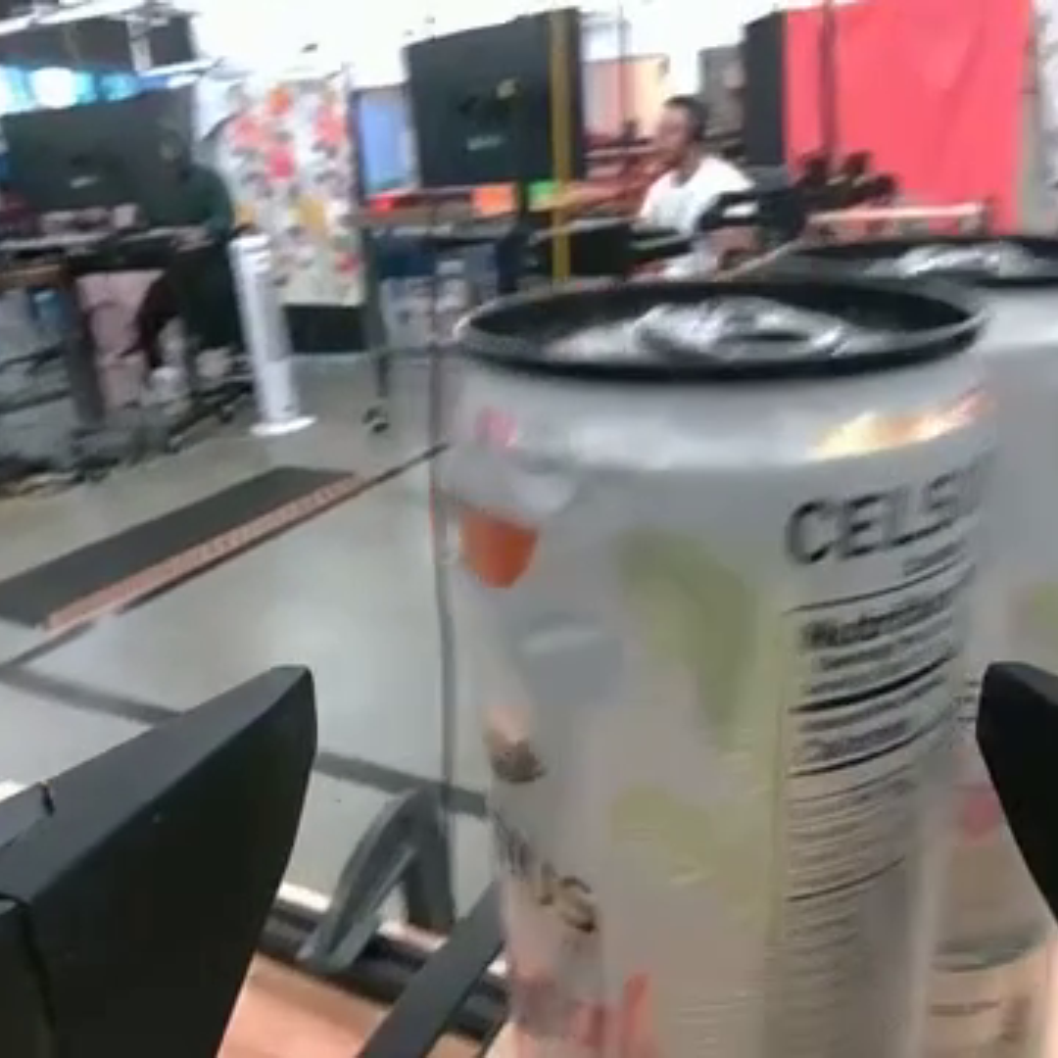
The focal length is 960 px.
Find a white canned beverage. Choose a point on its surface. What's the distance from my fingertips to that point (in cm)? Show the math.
Where the fingertips would meet: at (659, 698), depth ≈ 10.9 cm
White canned beverage: at (715, 456), depth ≈ 7.7 cm
Ahead = object depth - fingertip depth = 7.7 - 10.9 = -3.2 cm
Right of the fingertips ≈ 0.1 cm
Down from the fingertips ≈ -2.5 cm
Total distance = sqrt(ahead^2 + right^2 + down^2) = sqrt((-3.2)^2 + 0.1^2 + (-2.5)^2) = 4.1 cm
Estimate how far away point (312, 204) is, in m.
5.183
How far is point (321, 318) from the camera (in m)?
5.384
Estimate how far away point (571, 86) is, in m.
2.303
